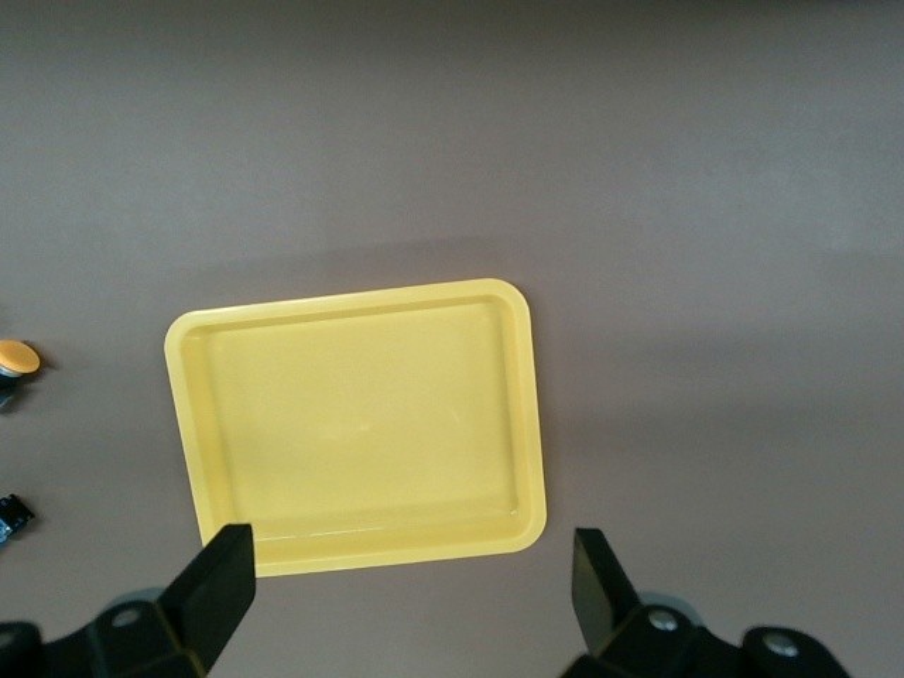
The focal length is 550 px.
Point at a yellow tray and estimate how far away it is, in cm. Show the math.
Location: (362, 427)
Endpoints: (184, 448), (538, 411)
Apparent size = sqrt((538 - 184)^2 + (448 - 411)^2) = 356 px
Real size ≈ 33.2 cm
Depth = focal length * real size / apparent size = 550 * 33.2 / 356 = 51.3 cm
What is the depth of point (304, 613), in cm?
56.5
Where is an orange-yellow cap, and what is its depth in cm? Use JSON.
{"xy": [20, 359], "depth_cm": 50.4}
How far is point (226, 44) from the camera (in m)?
0.481
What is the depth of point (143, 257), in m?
0.509
